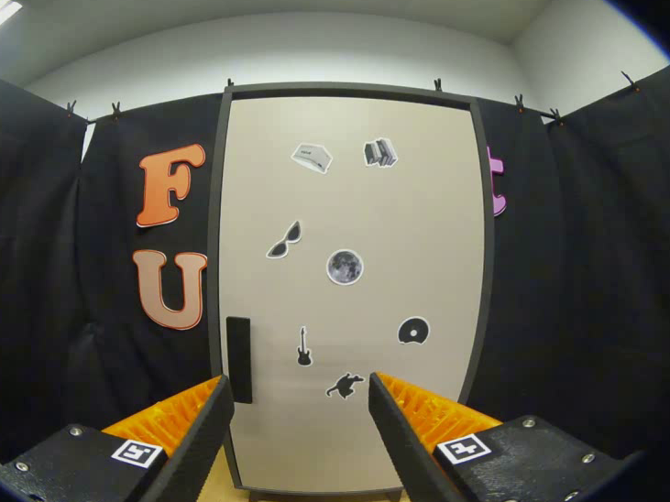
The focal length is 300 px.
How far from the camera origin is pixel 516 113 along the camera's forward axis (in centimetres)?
94.4

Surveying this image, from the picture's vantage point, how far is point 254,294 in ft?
1.112

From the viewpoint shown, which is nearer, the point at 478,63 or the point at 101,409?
the point at 101,409

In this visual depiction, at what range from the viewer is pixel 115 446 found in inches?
2.14

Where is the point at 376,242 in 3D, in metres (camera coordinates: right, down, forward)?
(0.049, -0.012, 0.351)

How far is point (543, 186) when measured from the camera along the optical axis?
905mm

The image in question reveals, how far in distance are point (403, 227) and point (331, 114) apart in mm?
186

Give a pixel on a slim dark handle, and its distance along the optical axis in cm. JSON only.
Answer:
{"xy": [237, 359], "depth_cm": 32.9}

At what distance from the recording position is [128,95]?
1064 millimetres

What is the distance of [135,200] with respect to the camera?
0.852m

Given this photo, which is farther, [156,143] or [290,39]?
[290,39]

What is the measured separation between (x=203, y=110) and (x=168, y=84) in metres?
0.520

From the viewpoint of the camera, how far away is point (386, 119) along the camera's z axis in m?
0.352

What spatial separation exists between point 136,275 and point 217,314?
2.321 feet

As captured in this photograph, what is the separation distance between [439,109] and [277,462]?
0.638 meters

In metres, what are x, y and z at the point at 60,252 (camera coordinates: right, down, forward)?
(-0.943, 0.001, 0.719)

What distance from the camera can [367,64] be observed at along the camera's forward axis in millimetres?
1175

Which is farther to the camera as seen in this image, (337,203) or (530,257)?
(530,257)
